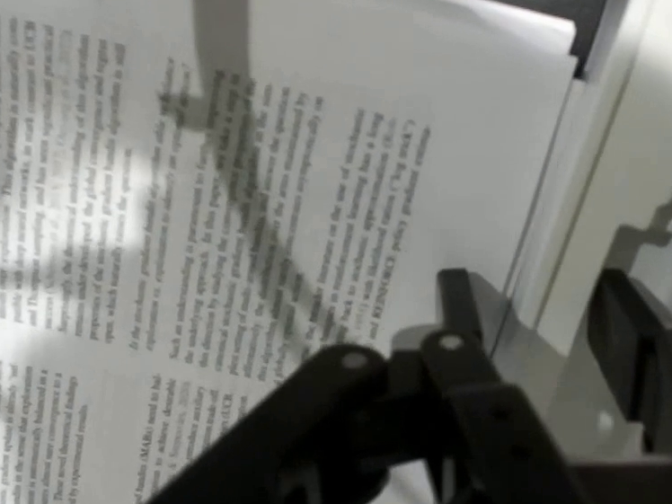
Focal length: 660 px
Quick one: depth of the printed paper sheet at (134, 197)? The printed paper sheet at (134, 197) has a depth from the camera of 18.0 centimetres.
Say which is nearer to the lens: the spot at (642, 393) or the spot at (132, 488). Looking at the spot at (642, 393) and the spot at (132, 488), the camera sits closer to the spot at (642, 393).
Please report the distance between the lens and the spot at (351, 86). From where the picture was taken, the spot at (351, 86) is about 16.3 centimetres away.
For my depth test, please say which of the spot at (225, 230) and the spot at (390, 366) is the farther object. Looking at the spot at (225, 230) and the spot at (390, 366), the one further back is the spot at (225, 230).
How far does the camera sit from the spot at (459, 143)? The spot at (459, 143) sits 16.3 centimetres from the camera.
Estimate depth: the spot at (446, 474). The spot at (446, 474) appears at a camera distance of 10.6 centimetres.
